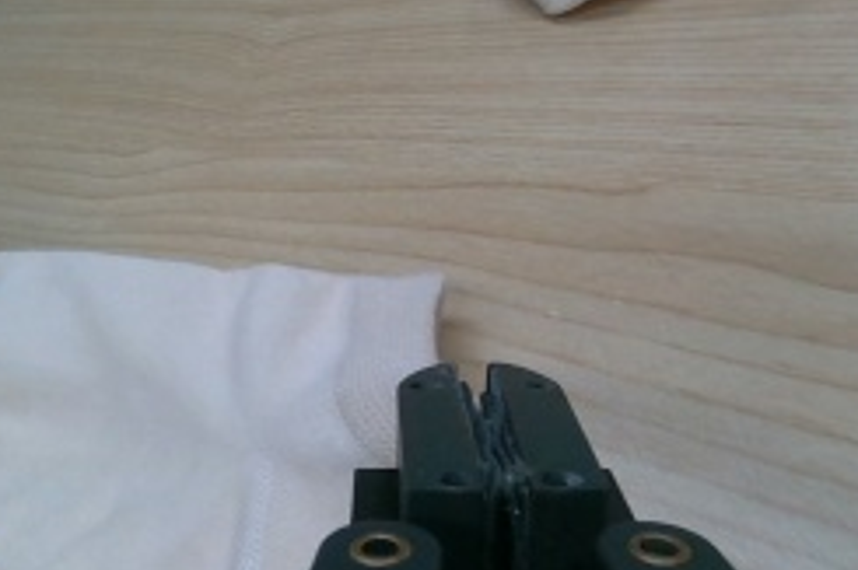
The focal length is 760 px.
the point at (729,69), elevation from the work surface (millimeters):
0
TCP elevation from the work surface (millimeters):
24
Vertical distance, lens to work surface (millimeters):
119
